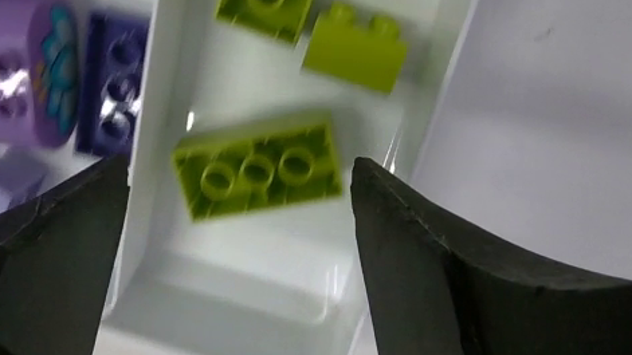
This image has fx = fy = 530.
If someone named the wrong side of the blurred small lime brick near [353, 48] for the three-stud lime brick near [256, 168] from the camera's view, which side would a correction say: left or right? Answer: left
Suppose someone mistakenly exchanged the positions of the blurred small lime brick near [353, 48] and the three-stud lime brick near [256, 168]. Would the three-stud lime brick near [256, 168] end up on the right or left of the blurred small lime brick near [353, 48] from this camera's view? Answer: right
